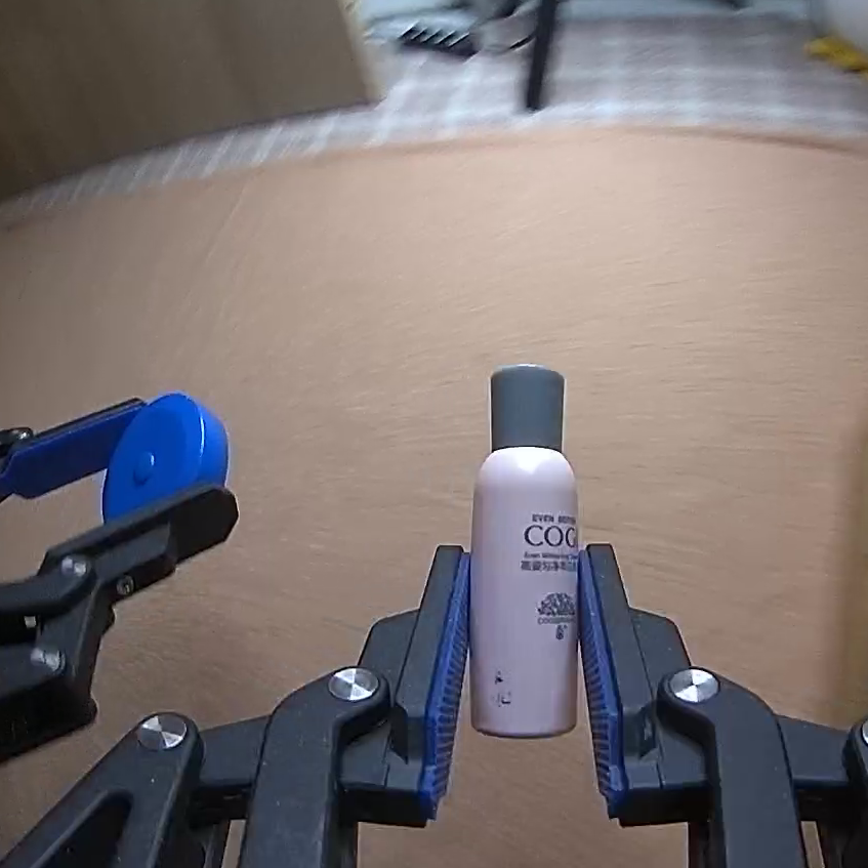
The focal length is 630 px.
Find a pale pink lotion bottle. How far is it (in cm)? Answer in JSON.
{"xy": [527, 543], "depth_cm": 10.9}
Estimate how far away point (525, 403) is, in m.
0.121
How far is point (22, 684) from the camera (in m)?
0.073
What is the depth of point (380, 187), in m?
0.338
